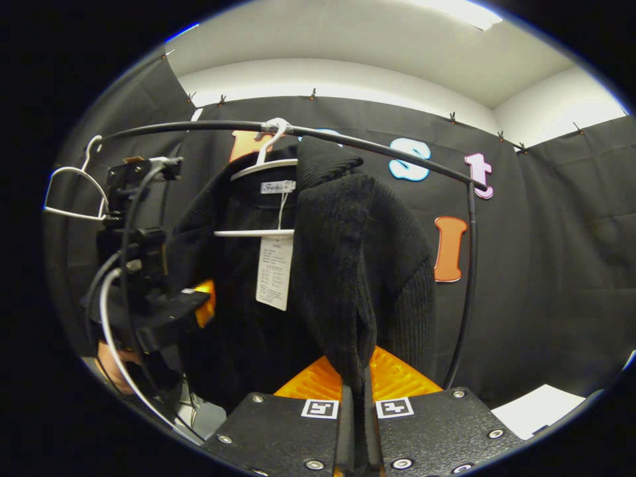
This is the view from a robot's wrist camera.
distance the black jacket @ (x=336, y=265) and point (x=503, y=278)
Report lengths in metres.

Approx. 1.11 metres.

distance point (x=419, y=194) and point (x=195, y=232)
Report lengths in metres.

Approx. 0.85 metres.

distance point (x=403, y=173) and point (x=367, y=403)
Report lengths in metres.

Approx. 0.95 metres.

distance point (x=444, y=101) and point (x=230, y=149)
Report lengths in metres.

Approx. 2.28 metres.

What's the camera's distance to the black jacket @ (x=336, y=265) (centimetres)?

Approx. 11 centimetres.

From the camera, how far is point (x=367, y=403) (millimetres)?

Approx. 63 millimetres.

